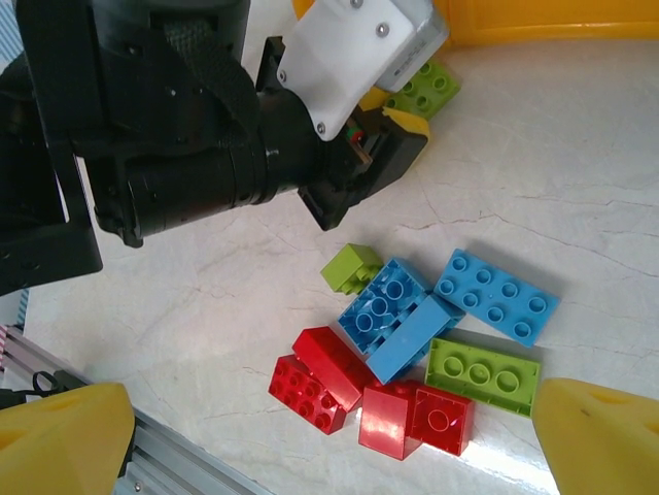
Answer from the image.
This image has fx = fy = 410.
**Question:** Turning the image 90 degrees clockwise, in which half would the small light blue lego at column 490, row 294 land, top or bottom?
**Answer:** Bottom

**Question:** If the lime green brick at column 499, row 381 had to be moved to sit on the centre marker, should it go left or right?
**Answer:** Left

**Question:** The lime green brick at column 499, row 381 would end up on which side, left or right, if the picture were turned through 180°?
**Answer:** Left

